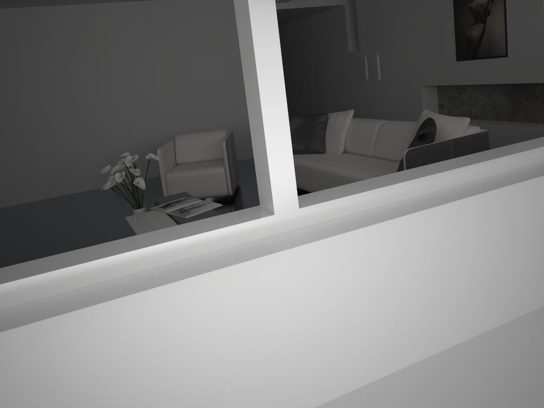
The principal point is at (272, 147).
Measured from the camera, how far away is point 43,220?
5.21 m

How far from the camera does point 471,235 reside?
2.12m

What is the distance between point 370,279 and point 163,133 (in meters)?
5.37

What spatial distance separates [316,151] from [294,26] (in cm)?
517

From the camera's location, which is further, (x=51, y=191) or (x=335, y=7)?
(x=335, y=7)

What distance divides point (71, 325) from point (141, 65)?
220 inches

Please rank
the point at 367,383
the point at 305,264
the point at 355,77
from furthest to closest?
the point at 355,77, the point at 367,383, the point at 305,264

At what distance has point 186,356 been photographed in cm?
163

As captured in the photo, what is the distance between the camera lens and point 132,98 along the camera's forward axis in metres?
6.62

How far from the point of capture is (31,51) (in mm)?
6057

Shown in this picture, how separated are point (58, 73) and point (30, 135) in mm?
900

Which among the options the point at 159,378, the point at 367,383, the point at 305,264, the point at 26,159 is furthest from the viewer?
the point at 26,159

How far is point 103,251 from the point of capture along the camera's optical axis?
48.1 inches

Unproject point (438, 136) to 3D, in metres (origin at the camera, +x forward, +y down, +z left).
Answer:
(3.76, -0.09, -1.34)

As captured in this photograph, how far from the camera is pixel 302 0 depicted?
7.53 metres

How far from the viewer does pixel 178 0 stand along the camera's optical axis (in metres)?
6.74

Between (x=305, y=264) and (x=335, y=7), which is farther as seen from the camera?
(x=335, y=7)

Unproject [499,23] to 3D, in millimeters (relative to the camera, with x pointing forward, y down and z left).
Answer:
(5203, -1382, -2532)

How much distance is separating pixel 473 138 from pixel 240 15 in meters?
2.88

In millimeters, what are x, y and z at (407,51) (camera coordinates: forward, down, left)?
(6650, -1373, -1930)

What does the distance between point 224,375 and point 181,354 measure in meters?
0.19

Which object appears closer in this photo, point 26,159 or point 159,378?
point 159,378

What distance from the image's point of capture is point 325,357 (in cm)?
186
